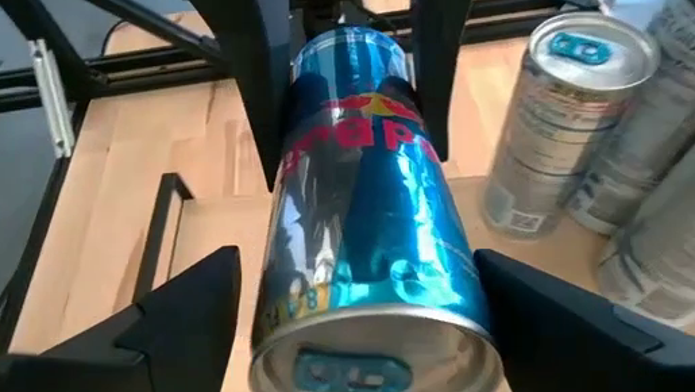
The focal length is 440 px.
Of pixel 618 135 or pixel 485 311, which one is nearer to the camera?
pixel 485 311

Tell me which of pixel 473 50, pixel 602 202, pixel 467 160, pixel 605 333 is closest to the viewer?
pixel 605 333

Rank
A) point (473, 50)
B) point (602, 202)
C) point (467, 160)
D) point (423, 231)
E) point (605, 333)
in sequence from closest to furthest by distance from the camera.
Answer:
point (605, 333) < point (423, 231) < point (602, 202) < point (467, 160) < point (473, 50)

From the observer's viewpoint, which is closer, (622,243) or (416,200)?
(416,200)

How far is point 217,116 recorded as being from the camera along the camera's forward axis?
0.586 meters

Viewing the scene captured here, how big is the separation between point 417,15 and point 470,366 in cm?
9.5

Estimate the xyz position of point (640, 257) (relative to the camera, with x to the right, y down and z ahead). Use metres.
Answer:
(0.146, 0.031, 0.225)

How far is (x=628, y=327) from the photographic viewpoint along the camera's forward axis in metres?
0.069

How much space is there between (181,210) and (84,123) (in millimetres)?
388

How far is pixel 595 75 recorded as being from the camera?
189mm

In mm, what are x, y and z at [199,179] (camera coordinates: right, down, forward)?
(-183, -21, 530)

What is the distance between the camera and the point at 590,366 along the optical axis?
0.068 metres

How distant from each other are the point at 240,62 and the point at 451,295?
0.315ft

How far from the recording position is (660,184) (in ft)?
0.686

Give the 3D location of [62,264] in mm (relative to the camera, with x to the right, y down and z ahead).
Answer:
(-323, 77, 478)

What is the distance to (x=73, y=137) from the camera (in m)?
0.579

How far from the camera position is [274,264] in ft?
0.305

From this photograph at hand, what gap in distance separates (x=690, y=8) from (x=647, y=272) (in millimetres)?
122

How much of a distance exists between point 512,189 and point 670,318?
0.103 m

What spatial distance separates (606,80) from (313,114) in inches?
5.39

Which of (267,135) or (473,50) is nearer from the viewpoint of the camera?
(267,135)

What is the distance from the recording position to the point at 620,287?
0.247m

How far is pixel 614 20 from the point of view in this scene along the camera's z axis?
0.666 feet
